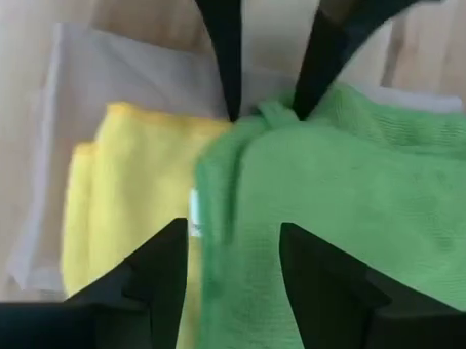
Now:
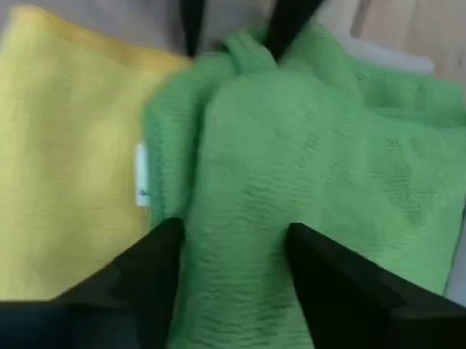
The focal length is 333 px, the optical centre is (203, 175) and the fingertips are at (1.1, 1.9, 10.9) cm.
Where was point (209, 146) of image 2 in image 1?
[243, 188]
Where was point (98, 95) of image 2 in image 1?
[164, 157]
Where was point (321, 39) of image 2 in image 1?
[347, 97]
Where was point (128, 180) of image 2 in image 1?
[186, 217]
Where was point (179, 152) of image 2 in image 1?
[221, 194]
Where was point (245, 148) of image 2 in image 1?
[272, 187]
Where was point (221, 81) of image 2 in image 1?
[252, 138]
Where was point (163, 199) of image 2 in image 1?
[210, 231]
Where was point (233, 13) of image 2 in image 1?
[268, 84]
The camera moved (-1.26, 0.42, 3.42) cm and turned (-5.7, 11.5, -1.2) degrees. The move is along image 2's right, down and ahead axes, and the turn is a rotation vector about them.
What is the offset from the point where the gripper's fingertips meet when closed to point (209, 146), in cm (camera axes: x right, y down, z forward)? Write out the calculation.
Match in image 1: (243, 188)
Lens distortion: small
Without the rotation = (243, 188) rotated by (5.7, -11.5, 1.2) degrees = (176, 155)
Disparity in x = 176 - 209 = -33 px
Pixels from centre = 176 - 203 = -27 px
Depth = (focal length · move right - pixels from centre · move ahead) / disparity = (333 · (-1.26) - (-27) · 3.42) / (-33) = (-419.58 - (-92.34)) / (-33) = -327.24 / (-33) = 9.9 cm
Right of the camera = (x - centre x) · depth / focal length = (209 - 203) · 9.9 / 333 = 0.2 cm
Down from the camera = (y - centre y) · depth / focal length = (146 - 175) · 9.9 / 333 = -0.9 cm
From the fingertips = (right, down, depth) - fingertips = (0.2, -0.9, 9.9) - (1.1, 1.9, 10.9) = (-0.9, -2.8, -1.0) cm
Would the fingertips close on that exact spot? no
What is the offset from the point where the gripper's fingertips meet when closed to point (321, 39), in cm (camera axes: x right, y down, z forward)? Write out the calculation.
Match in image 1: (347, 97)
Lens distortion: small
Without the rotation = (347, 97) rotated by (5.7, -11.5, 1.2) degrees = (278, 70)
Disparity in x = 278 - 321 = -43 px
Pixels from centre = 278 - 203 = 75 px
Depth = (focal length · move right - pixels from centre · move ahead) / disparity = (333 · (-1.26) - 75 · 3.42) / (-43) = (-419.58 - 256.5) / (-43) = -676.08 / (-43) = 15.7 cm
Right of the camera = (x - centre x) · depth / focal length = (321 - 203) · 15.7 / 333 = 5.6 cm
Down from the camera = (y - centre y) · depth / focal length = (39 - 175) · 15.7 / 333 = -6.4 cm
From the fingertips = (right, down, depth) - fingertips = (5.6, -6.4, 15.7) - (1.1, 1.9, 10.9) = (4.5, -8.3, 4.8) cm
Would the fingertips close on that exact spot? no
